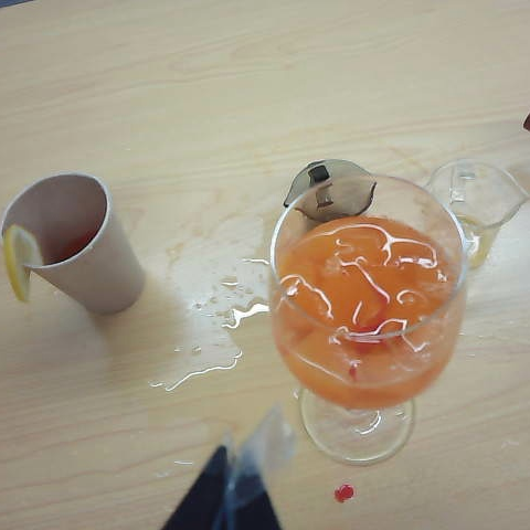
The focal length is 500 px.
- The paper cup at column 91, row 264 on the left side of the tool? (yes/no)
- yes
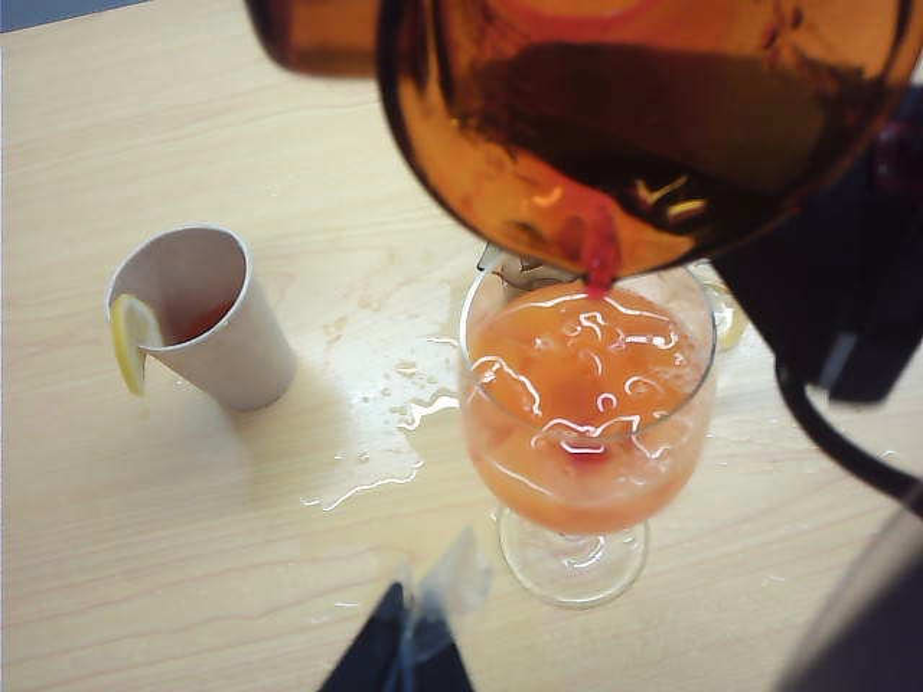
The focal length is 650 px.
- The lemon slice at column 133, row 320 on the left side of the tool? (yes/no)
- yes
